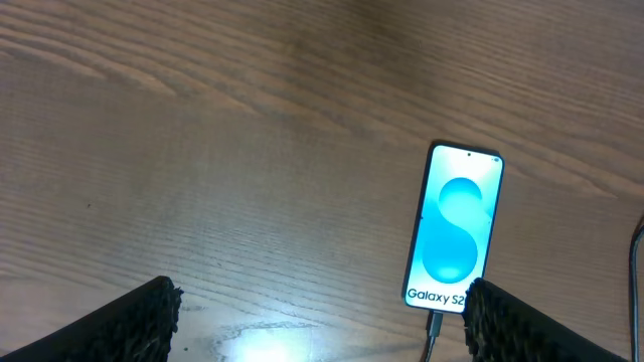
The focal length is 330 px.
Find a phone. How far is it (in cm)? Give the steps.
Location: (464, 167)
Edges: (437, 310), (468, 146)
Span in pixels = √((468 - 437)² + (310 - 146)²) = 167 px
Real span ≈ 15.9 cm
Distance = focal length × real span / span in pixels = 330 × 15.9 / 167 = 31.4 cm
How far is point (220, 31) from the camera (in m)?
0.29
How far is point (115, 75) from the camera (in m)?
0.28
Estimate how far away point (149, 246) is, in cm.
28.6
